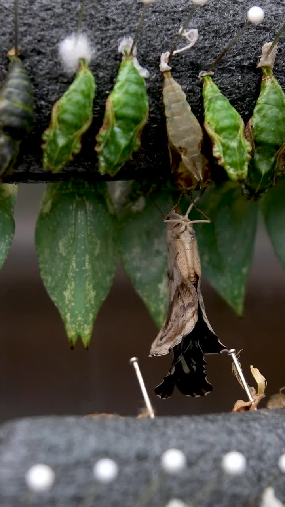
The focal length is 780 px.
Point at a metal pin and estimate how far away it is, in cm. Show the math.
Pixel: (142, 385)
Opposite edges: (133, 357), (152, 418)
Size in pixels = √((152 - 133)² + (418 - 357)²) = 64 px
True size ≈ 1.7 cm
Depth = focal length × true size / size in pixels = 780 × 1.7 / 64 = 20.7 cm
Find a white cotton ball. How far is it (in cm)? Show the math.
Pixel: (74, 52)
Opposite edges: (65, 70), (82, 34)
Size in pixels = √((82 - 65)² + (70 - 34)²) = 40 px
True size ≈ 1.1 cm
Depth = focal length × true size / size in pixels = 780 × 1.1 / 40 = 21.5 cm
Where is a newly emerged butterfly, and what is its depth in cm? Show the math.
Pixel: (185, 313)
Opposite edges: (187, 394), (189, 206)
Size in pixels = √((189 - 187)² + (394 - 206)²) = 188 px
True size ≈ 5.3 cm
Depth = focal length × true size / size in pixels = 780 × 5.3 / 188 = 22.0 cm
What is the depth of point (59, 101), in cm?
20.9
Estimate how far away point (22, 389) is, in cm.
31.3
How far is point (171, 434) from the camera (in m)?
0.194
